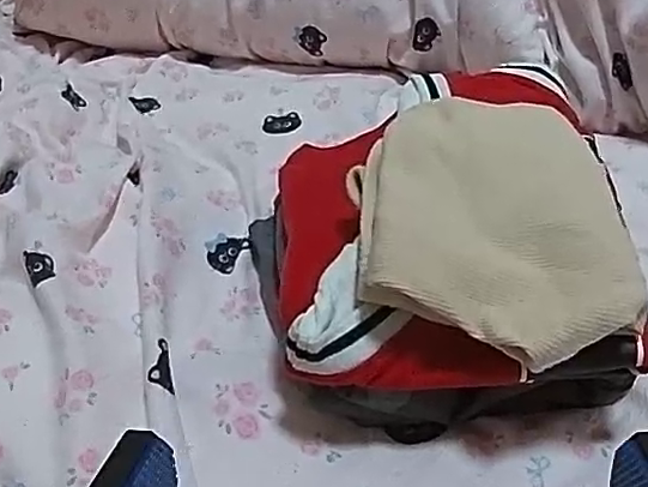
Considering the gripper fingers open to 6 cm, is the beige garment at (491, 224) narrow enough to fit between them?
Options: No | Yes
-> No
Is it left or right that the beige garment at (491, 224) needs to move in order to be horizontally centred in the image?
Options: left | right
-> left
